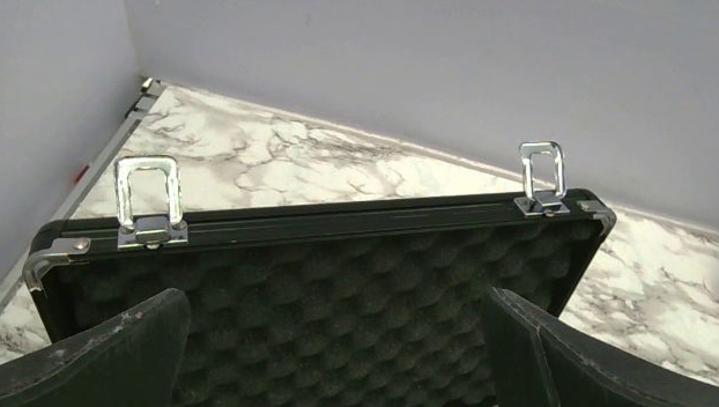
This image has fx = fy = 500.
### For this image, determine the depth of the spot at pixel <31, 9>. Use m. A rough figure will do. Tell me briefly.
The camera is separated from the spot at pixel <31, 9> by 0.44 metres.

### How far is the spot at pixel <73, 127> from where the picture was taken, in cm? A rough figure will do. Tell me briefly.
The depth of the spot at pixel <73, 127> is 54 centimetres.

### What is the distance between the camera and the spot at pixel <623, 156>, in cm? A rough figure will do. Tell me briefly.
The spot at pixel <623, 156> is at a depth of 60 centimetres.

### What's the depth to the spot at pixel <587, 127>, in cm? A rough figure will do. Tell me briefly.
The spot at pixel <587, 127> appears at a camera distance of 59 centimetres.

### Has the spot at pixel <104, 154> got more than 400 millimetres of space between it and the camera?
yes

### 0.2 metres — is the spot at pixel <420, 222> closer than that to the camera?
no

